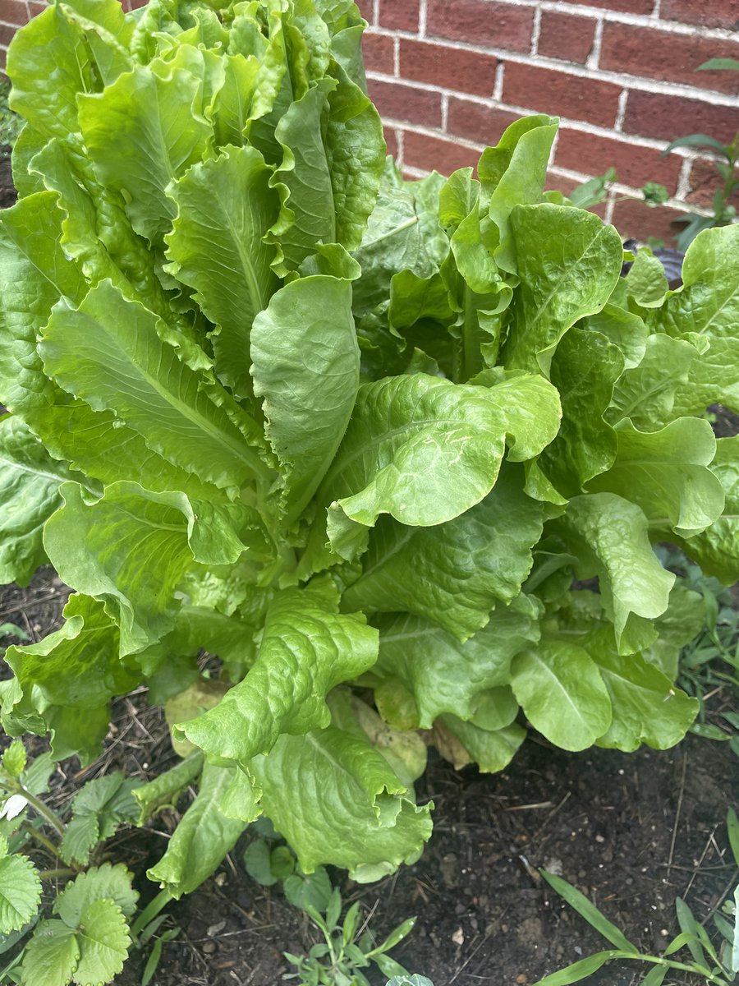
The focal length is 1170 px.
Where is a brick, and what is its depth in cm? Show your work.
Position in the image: (616, 158)
Opposite edges: (557, 145), (679, 174)
Span in pixels = √((679 - 557)² + (174 - 145)²) = 125 px
Real span ≈ 18.2 cm
Depth = focal length · real span / span in pixels = 1170 · 18.2 / 125 = 170.4 cm
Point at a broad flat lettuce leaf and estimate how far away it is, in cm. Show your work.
Position in the image: (226, 251)
Opposite edges: (223, 151), (237, 395)
Span in pixels = √((237 - 223)² + (395 - 151)²) = 244 px
Real span ≈ 19.1 cm
Depth = focal length · real span / span in pixels = 1170 · 19.1 / 244 = 91.6 cm
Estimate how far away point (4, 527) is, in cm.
104.3
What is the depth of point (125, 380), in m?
0.914
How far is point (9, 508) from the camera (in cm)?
105.7
